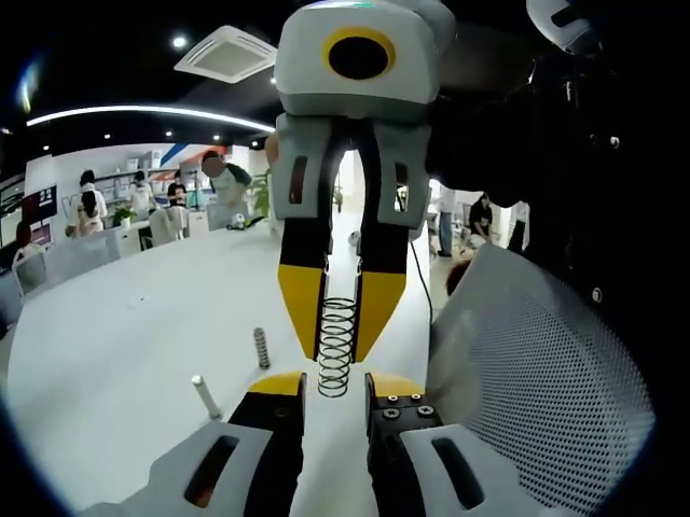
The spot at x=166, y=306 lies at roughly 376 mm from the camera.
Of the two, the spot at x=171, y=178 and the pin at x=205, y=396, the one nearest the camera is the pin at x=205, y=396.
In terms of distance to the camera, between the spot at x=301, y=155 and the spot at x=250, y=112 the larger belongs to the spot at x=250, y=112.
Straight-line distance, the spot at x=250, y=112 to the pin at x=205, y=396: 5233 mm.
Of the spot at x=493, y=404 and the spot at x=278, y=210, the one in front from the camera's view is the spot at x=278, y=210.
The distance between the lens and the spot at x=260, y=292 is 469 mm.
